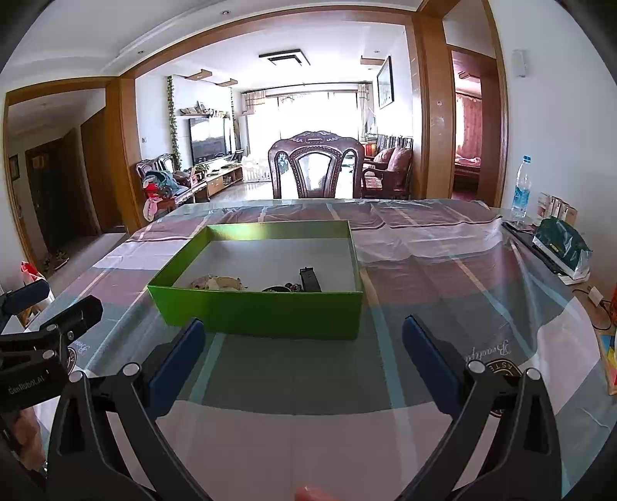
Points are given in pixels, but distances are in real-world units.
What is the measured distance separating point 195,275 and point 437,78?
2.386m

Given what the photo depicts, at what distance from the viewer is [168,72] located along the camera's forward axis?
2.612 metres

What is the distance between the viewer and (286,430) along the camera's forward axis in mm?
173

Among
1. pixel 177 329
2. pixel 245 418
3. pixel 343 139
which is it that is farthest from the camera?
pixel 343 139

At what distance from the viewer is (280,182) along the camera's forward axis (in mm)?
1101

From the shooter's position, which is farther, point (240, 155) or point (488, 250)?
point (240, 155)

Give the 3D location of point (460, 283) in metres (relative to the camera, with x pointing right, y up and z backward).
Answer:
(0.265, -0.055, -0.341)

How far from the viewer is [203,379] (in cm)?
22.4

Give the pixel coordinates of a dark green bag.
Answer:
(562,247)

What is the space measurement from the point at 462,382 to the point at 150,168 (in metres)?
3.737

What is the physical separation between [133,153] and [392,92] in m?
3.957

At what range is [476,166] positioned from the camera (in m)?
3.566

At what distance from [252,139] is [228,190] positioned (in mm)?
2016

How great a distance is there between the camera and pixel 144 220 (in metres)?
2.825

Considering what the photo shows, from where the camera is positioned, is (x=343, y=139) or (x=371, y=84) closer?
(x=343, y=139)

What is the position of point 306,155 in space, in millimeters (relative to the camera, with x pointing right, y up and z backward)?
(6, 437, -1030)

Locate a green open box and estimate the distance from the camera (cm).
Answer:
(262, 312), 25.8 cm

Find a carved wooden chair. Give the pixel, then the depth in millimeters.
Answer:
(316, 166), 1041 millimeters

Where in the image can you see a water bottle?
[521,189]

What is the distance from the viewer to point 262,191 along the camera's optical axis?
4041 mm

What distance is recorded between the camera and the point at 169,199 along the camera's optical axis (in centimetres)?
270.3
